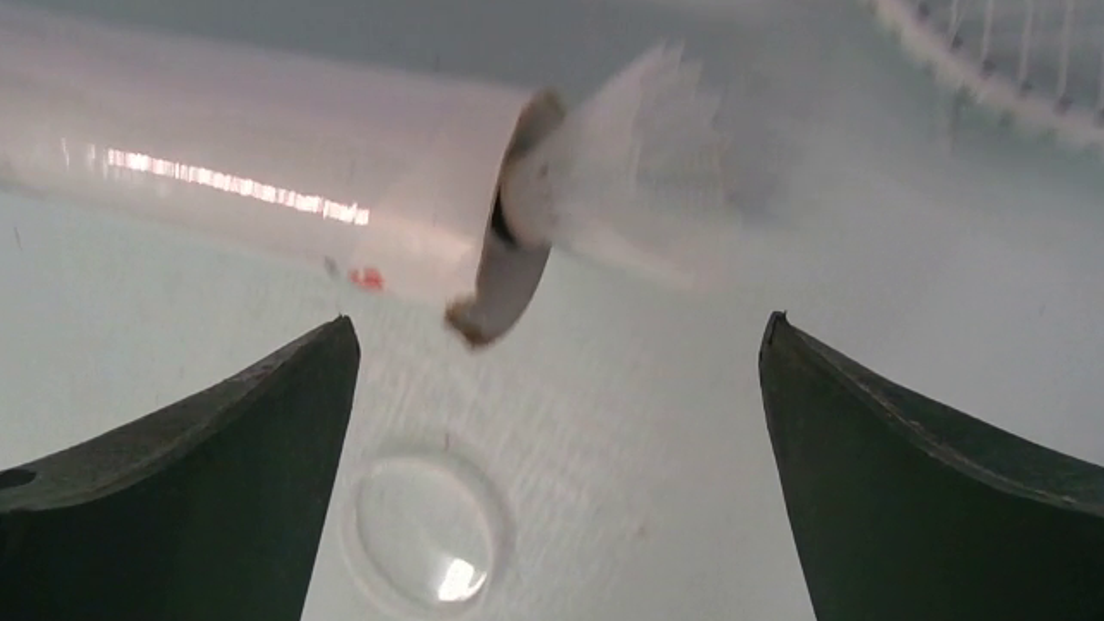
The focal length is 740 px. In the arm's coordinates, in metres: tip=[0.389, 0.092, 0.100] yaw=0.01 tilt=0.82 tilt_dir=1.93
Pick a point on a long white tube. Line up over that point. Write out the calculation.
Long white tube: at (327, 160)
Going straight down, the gripper lands at: (656, 273)
Offset right in the image: about -0.070 m
Offset up in the image: about 0.036 m
Image right, in the arm's axes = (cos(yaw), sin(yaw)) = (cos(0.01), sin(0.01)) = (1.000, 0.010)
Image up, in the arm's axes = (-sin(yaw), cos(yaw)) = (-0.010, 1.000)
Move = offset right * image right + offset up * image up = -0.070 * (1.000, 0.010) + 0.036 * (-0.010, 1.000) = (-0.070, 0.035) m
Target = tip + move = (0.389, 0.092) + (-0.070, 0.035) = (0.319, 0.127) m
Distance to move = sqrt((-0.070)^2 + 0.035^2) = 0.078 m
Lined up before moving (within 0.02 m)? 0.078 >= 0.02, so no
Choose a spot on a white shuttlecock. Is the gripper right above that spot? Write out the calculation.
White shuttlecock: at (614, 190)
Going straight down, the gripper lands at: (656, 273)
Offset right in the image: about -0.001 m
Offset up in the image: about 0.028 m
Image right, in the arm's axes = (cos(yaw), sin(yaw)) = (cos(0.01), sin(0.01)) = (1.000, 0.010)
Image up, in the arm's axes = (-sin(yaw), cos(yaw)) = (-0.010, 1.000)
Move = offset right * image right + offset up * image up = -0.001 * (1.000, 0.010) + 0.028 * (-0.010, 1.000) = (-0.001, 0.028) m
Target = tip + move = (0.389, 0.092) + (-0.001, 0.028) = (0.388, 0.120) m
Distance to move = sqrt((-0.001)^2 + 0.028^2) = 0.028 m
Lined up (within 0.02 m)? 0.028 >= 0.02, so no
